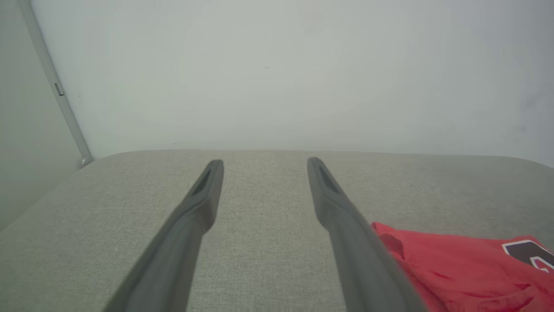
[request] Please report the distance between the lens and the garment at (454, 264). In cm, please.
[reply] about 20.2 centimetres
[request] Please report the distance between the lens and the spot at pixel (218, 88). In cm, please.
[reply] about 58.1 centimetres
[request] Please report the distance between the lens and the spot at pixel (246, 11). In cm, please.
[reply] about 49.8 centimetres
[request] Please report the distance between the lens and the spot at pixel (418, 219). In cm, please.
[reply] about 29.7 centimetres
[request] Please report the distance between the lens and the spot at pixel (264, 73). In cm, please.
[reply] about 56.3 centimetres
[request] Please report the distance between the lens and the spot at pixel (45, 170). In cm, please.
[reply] about 52.2 centimetres
